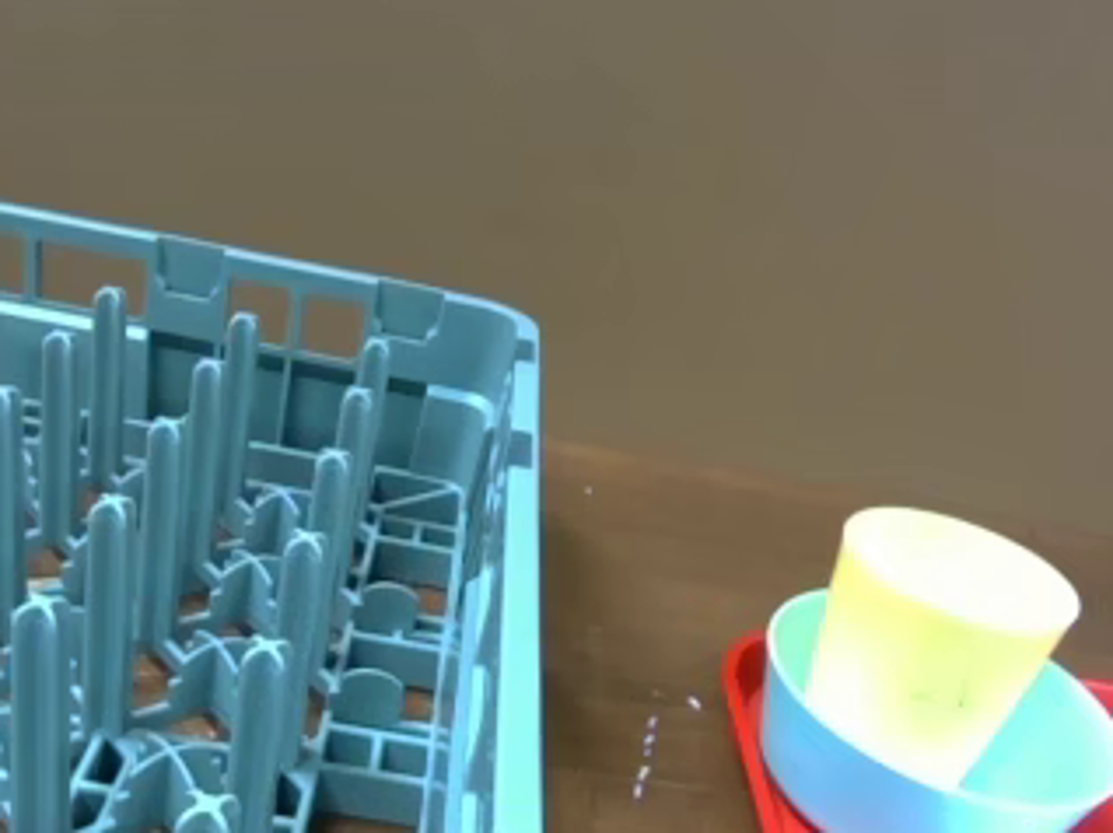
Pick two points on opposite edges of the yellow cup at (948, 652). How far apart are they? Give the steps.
Physical size ≈ 6.6 cm
Edge pixels: (831, 594), (1025, 691)
Size in pixels = √((1025 - 831)² + (691 - 594)²) = 217 px
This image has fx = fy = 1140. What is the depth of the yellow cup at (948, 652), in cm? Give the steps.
Distance = focal length · physical size / size in pixels = 1140 · 6.6 / 217 = 34.7 cm
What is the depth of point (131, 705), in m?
0.333
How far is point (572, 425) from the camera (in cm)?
62.6
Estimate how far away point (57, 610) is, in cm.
25.3
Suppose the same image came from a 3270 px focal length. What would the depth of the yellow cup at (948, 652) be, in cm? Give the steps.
Distance = focal length · physical size / size in pixels = 3270 · 6.6 / 217 = 99.5 cm
